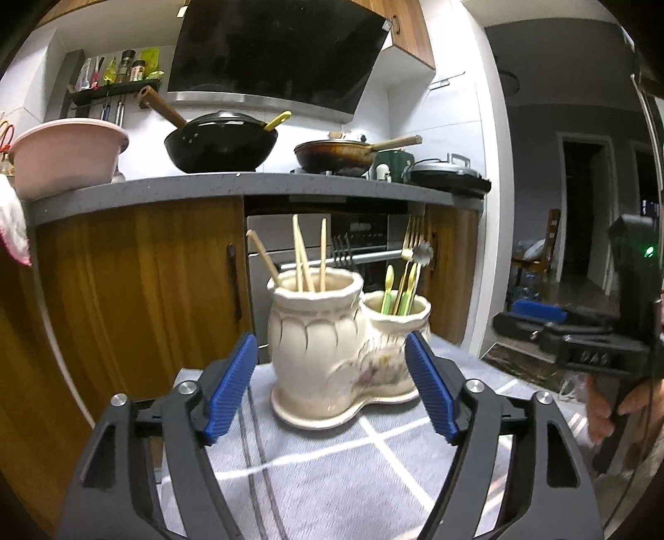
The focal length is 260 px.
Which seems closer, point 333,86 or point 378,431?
point 378,431

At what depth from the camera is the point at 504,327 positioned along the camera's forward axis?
0.527ft

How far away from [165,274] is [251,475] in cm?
38.2

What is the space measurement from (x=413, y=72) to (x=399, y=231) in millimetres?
1082

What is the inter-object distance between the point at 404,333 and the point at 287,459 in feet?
0.544

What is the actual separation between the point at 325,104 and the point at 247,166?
2.058 feet

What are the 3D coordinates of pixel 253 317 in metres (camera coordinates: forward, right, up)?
(0.529, -0.162, -0.097)

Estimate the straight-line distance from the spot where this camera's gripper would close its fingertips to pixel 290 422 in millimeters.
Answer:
146

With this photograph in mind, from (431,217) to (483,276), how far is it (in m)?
0.496

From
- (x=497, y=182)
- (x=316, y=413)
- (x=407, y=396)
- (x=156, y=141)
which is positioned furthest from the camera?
(x=497, y=182)

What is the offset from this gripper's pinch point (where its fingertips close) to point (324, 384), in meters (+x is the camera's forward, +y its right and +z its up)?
(0.073, -0.004, -0.061)

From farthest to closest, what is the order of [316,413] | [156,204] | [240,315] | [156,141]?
[156,141], [240,315], [156,204], [316,413]

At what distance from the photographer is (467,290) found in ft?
3.526

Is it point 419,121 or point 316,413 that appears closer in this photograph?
point 316,413

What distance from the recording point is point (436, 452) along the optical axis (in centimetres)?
18.7

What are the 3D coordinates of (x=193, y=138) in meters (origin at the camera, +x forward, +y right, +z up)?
(0.515, -0.341, 0.338)

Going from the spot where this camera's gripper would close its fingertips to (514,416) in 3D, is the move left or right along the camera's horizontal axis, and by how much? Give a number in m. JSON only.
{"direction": "right", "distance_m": 0.067}

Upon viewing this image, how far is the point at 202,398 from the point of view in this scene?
0.244ft

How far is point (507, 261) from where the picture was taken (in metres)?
1.090

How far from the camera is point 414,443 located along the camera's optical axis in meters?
0.204

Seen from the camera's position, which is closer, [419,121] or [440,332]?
[440,332]

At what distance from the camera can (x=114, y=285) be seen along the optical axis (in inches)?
13.79

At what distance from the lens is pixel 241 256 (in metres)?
0.488

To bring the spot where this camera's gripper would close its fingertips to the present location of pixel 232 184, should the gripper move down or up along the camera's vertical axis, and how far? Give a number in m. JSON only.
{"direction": "up", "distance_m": 0.195}

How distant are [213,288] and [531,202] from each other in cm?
369.5

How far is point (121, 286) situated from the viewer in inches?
14.15

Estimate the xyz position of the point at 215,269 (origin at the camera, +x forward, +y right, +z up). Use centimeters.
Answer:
(46.2, -22.1, 0.6)
